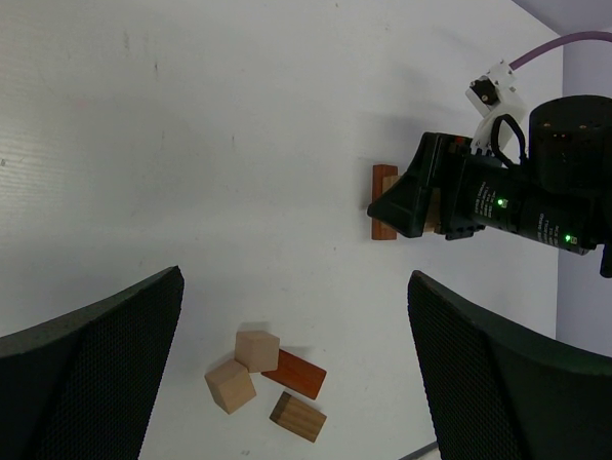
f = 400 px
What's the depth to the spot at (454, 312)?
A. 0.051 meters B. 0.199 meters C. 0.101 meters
C
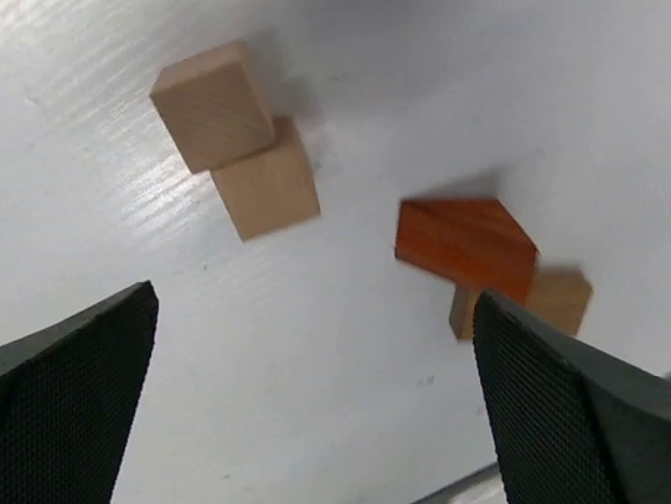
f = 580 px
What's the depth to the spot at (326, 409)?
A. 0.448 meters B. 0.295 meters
B
